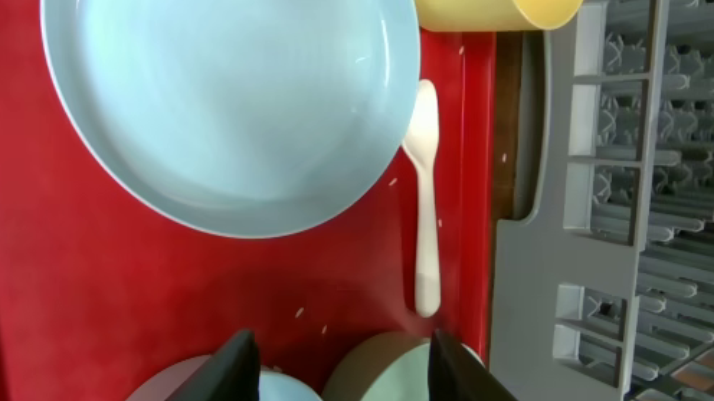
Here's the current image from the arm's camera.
Are the camera and the point at (517, 220) separated by more than 6 in? True or false?
Answer: True
how far away is the point at (127, 345) from the point at (143, 298)
Use inches.
Answer: About 0.9 in
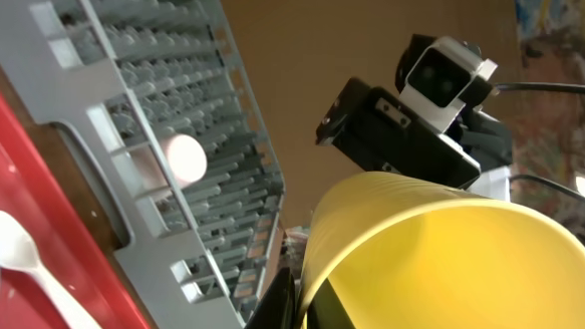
Are the camera and the point at (421, 168) separated by more than 20 in? True or false?
Answer: False
how far away is the point at (276, 107) from the point at (421, 168)
Use inches.
Answer: About 28.4 in
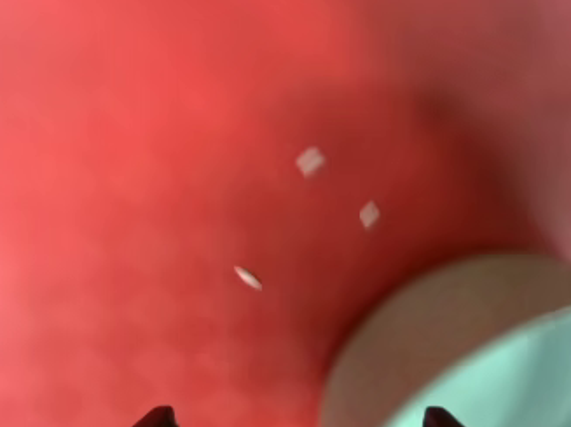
Are the camera and the point at (30, 250) separated by more than 10 in? True or false?
Answer: False
how far away is the point at (171, 419) from the point at (227, 63)
Use inches.
Answer: About 3.0 in
